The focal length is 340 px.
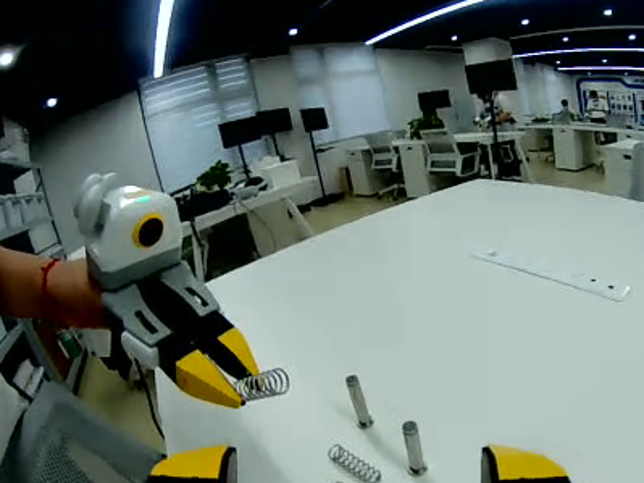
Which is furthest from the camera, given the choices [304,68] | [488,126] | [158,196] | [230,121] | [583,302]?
[304,68]

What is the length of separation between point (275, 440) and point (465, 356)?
0.23 meters

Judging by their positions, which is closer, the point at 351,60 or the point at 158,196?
the point at 158,196

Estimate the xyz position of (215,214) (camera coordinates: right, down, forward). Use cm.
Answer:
(-70.9, -19.5, 219.1)

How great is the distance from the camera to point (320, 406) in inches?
13.04

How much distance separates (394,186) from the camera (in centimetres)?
455.2

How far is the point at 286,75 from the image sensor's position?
15.607 ft

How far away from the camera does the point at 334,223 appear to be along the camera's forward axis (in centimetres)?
396.6

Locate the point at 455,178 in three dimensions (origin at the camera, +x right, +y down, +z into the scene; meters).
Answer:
(1.577, -0.794, 3.818)

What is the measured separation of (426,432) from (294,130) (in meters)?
5.05

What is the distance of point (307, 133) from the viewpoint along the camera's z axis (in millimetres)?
4996

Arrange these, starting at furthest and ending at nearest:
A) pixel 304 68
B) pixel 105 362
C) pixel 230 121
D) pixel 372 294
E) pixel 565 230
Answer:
1. pixel 304 68
2. pixel 230 121
3. pixel 105 362
4. pixel 565 230
5. pixel 372 294

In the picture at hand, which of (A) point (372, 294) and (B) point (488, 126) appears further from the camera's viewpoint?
(B) point (488, 126)

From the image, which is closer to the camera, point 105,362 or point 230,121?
point 105,362

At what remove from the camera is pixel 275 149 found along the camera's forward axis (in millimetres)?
4846

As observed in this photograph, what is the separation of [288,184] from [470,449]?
2293 millimetres

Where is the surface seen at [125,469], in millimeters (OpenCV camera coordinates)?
(-217, 223, 252)

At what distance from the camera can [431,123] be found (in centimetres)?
399.7

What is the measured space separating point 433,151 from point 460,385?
3806 mm

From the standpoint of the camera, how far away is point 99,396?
176.5 cm

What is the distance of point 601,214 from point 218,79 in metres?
4.91

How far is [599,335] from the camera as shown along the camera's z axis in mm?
290

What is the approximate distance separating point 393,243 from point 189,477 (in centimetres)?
70.4
